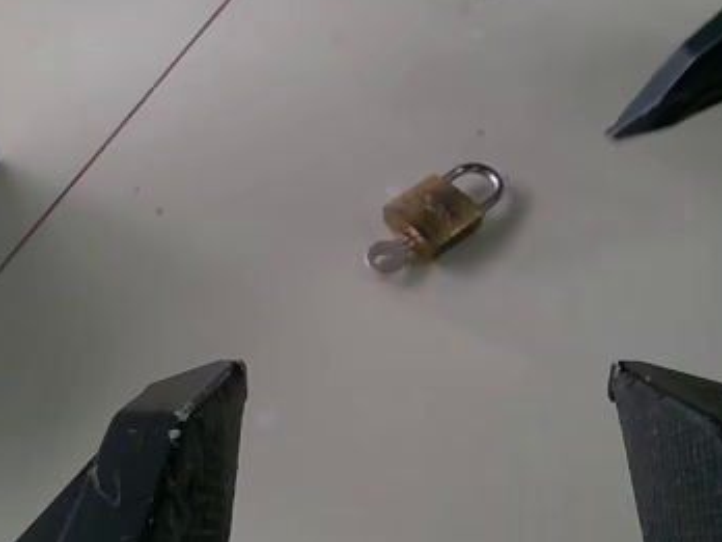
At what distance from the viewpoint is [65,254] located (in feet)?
0.881

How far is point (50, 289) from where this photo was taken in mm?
259

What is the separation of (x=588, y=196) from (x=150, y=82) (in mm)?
171

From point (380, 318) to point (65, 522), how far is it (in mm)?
182

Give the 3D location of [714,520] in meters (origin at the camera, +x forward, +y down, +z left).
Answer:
(0.074, 0.023, -0.033)

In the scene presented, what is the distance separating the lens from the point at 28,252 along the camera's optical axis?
27.0 cm

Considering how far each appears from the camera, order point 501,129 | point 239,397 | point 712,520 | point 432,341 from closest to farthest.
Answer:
point 712,520, point 239,397, point 432,341, point 501,129

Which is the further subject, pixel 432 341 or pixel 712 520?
pixel 432 341

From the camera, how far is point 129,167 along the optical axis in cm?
29.4

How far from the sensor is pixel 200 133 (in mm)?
303

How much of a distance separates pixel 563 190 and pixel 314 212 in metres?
0.084

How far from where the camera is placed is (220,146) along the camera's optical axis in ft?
0.980

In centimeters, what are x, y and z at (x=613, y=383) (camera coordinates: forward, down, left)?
(10.9, 1.5, -3.4)

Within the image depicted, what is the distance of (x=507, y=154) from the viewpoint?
0.959 feet

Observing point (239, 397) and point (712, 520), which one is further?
point (239, 397)

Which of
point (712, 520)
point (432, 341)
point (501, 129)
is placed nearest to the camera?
point (712, 520)

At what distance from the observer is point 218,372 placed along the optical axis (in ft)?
0.299

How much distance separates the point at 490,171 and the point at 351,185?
4.8 centimetres

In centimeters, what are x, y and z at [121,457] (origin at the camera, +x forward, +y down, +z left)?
(7.1, 1.7, 2.1)

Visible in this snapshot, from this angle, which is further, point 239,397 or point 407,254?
point 407,254

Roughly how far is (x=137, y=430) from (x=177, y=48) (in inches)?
11.15

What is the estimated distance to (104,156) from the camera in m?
0.297
